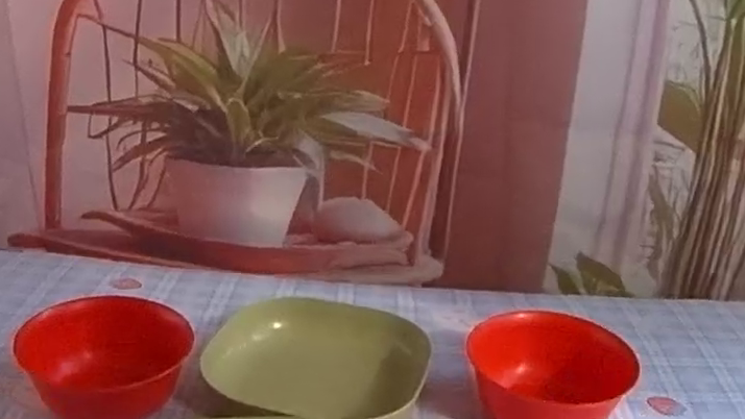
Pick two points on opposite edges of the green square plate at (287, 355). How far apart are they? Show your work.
True span ≈ 14.7 cm
Edges: (210, 340), (423, 381)
Span in pixels = sqrt((423 - 210)^2 + (381 - 340)^2) = 217 px
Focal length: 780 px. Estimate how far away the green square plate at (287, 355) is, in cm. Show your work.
Depth = focal length * true span / span in pixels = 780 * 14.7 / 217 = 52.8 cm
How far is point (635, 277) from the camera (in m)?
0.778
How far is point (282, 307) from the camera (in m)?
0.580
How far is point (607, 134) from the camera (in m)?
0.716
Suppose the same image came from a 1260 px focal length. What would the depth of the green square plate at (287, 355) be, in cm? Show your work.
Depth = focal length * true span / span in pixels = 1260 * 14.7 / 217 = 85.4 cm
